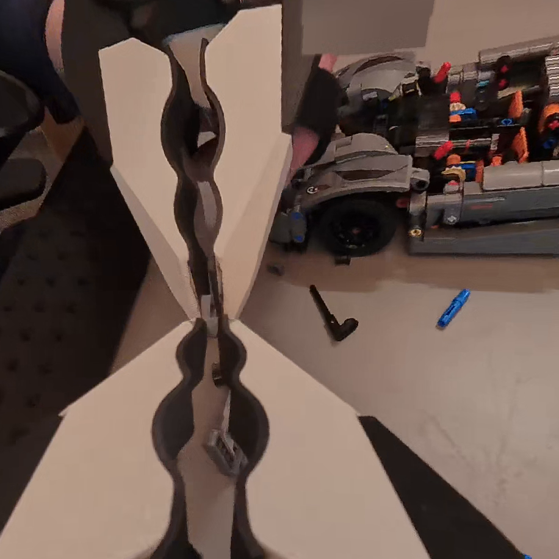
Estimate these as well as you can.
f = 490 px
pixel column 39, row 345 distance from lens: 10.7 inches
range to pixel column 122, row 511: 2.6 inches
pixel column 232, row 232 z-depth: 6.3 inches
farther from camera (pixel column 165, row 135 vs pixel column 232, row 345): Pixel column 165, row 135
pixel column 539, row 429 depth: 8.9 inches
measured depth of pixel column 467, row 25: 17.8 inches
